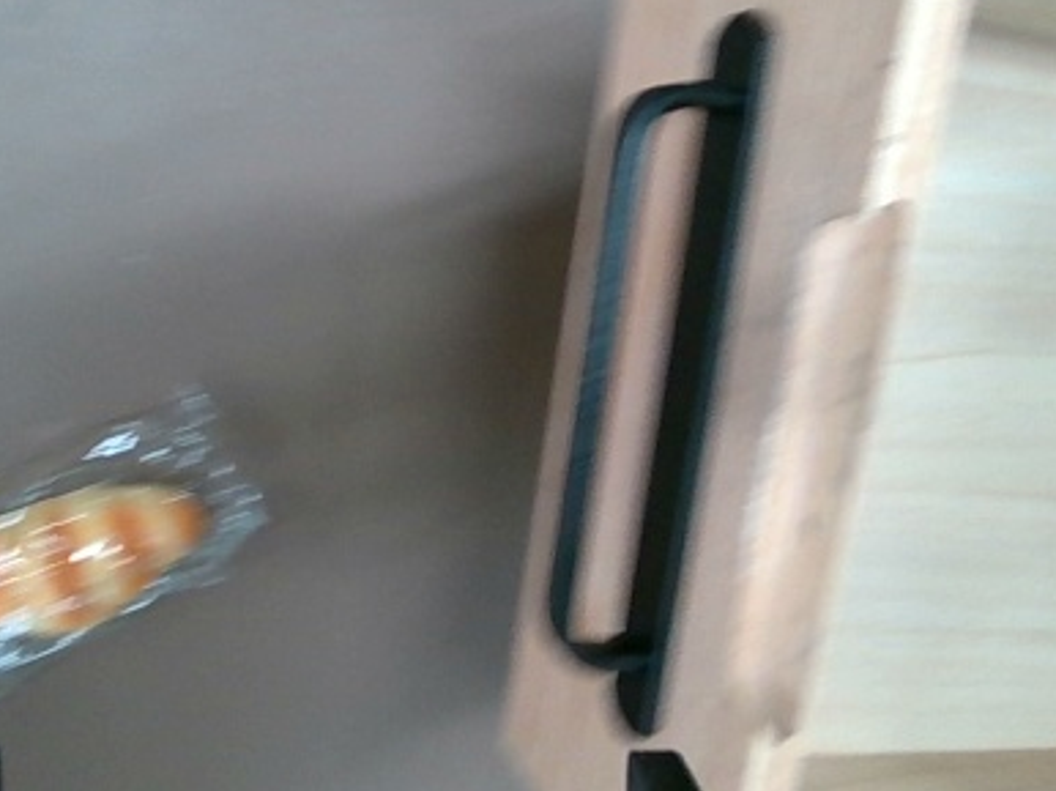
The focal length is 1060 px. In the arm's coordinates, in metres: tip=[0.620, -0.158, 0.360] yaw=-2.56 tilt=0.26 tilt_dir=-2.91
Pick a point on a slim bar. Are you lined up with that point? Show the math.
Slim bar: pixel (666, 414)
Where the gripper would land: (168, 303)
Error right in the picture ≈ 0.122 m
Error up in the picture ≈ 0.005 m (measured in the arm's xy plane; from this camera angle, the point appears below the landing spot)
Picture right, in the arm's axes = (cos(yaw), sin(yaw)) = (cos(-2.56), sin(-2.56)) = (-0.836, -0.549)
Picture up, in the arm's axes = (-sin(yaw), cos(yaw)) = (0.549, -0.836)
Move = error right × picture right + error up × picture up = 0.122 × (-0.836, -0.549) + 0.005 × (0.549, -0.836) = (-0.099, -0.071) m
Target = tip + move = (0.620, -0.158) + (-0.099, -0.071) = (0.521, -0.229) m
Distance to move = √((-0.099)² + (-0.071)²) = 0.122 m
Lined up (within 0.02 m)? 0.122 ≥ 0.02, so no
